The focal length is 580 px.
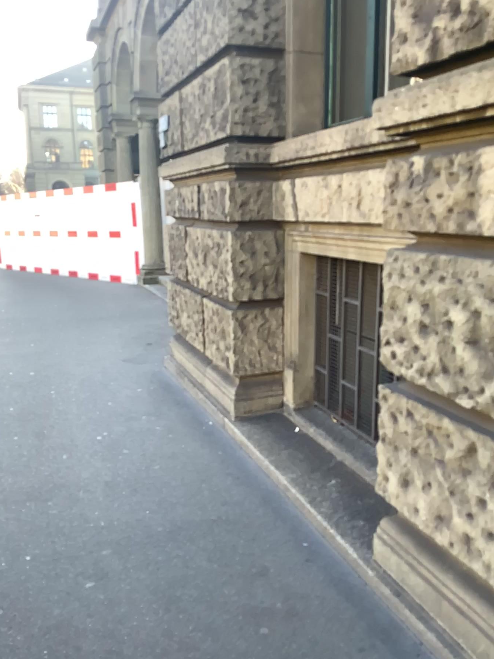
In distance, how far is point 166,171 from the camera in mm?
4667

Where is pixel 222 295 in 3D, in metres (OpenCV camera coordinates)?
(-0.17, -0.23, 3.91)

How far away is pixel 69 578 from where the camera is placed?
242 centimetres

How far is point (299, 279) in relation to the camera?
364 cm

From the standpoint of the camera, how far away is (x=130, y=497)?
3061 mm

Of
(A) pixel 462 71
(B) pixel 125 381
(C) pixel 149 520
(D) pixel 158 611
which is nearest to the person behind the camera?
(A) pixel 462 71

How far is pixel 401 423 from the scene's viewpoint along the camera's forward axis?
2.09 meters

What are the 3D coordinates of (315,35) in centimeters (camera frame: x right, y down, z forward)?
(42, -179, 351)

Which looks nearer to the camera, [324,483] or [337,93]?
[324,483]

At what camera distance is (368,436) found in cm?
329

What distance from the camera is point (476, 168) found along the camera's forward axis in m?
1.62

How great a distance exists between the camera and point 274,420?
3803mm

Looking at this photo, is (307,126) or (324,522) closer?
(324,522)

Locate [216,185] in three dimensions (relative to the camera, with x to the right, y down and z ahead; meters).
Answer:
(-0.21, -0.98, 3.92)

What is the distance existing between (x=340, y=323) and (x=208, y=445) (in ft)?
3.76

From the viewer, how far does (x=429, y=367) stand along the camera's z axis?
1.89 metres

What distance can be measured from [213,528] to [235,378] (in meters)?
1.31

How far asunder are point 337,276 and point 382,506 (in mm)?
1319

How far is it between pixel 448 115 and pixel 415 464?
1.16 meters

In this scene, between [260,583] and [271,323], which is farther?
[271,323]

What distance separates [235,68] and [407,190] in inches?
81.8

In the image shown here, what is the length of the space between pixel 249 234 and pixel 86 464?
174 cm

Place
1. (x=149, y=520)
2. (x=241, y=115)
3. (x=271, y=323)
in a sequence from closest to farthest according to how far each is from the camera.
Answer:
(x=149, y=520), (x=241, y=115), (x=271, y=323)
